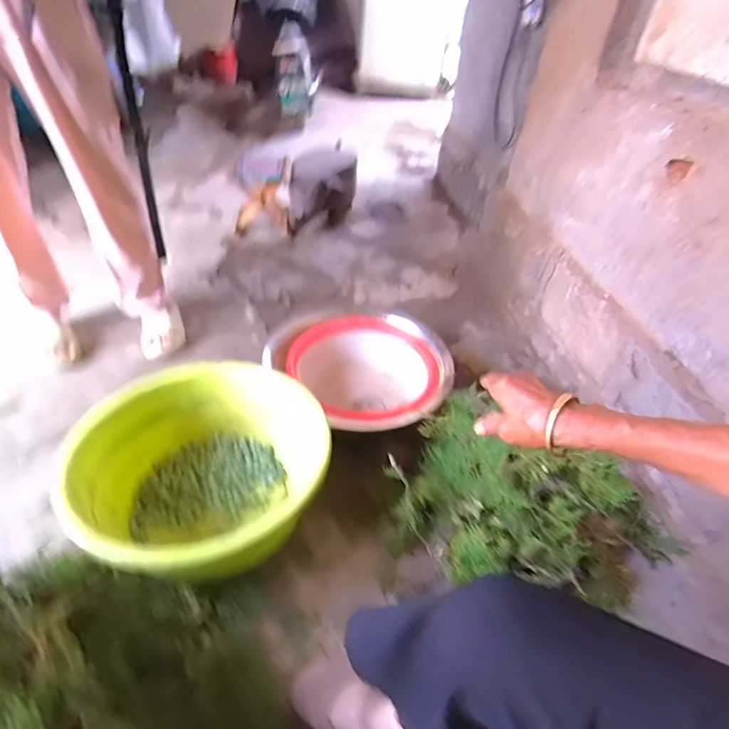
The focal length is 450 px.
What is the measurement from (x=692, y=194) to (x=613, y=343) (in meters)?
0.351

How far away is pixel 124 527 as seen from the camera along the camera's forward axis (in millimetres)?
859

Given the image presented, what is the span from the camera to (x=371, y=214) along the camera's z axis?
2.117 m

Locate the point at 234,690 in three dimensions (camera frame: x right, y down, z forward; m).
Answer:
(-0.196, 0.491, 0.685)

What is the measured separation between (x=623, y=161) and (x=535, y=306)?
0.505 metres

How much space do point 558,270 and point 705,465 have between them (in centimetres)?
108.9

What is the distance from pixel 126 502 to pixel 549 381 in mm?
1092

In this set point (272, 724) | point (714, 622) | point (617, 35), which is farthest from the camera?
point (617, 35)

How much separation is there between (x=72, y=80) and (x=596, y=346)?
1.294m

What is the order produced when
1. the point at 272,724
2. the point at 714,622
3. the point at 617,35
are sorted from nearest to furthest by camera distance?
1. the point at 272,724
2. the point at 714,622
3. the point at 617,35

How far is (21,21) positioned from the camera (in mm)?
797

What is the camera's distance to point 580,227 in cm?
120.3

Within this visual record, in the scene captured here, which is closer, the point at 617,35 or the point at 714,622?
the point at 714,622

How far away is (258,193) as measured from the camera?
1785 mm

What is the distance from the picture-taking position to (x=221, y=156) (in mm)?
2315

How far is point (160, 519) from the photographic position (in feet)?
2.893

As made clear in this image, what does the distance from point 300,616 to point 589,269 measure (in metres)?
1.092

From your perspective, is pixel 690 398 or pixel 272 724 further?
pixel 690 398

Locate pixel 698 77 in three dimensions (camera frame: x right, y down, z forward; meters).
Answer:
(0.730, -0.629, 0.995)

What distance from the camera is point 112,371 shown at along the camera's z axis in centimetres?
125.7

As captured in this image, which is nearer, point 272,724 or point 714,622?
point 272,724

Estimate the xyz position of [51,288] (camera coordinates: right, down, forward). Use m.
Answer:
(-0.806, -0.195, 1.170)

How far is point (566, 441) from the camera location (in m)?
0.409
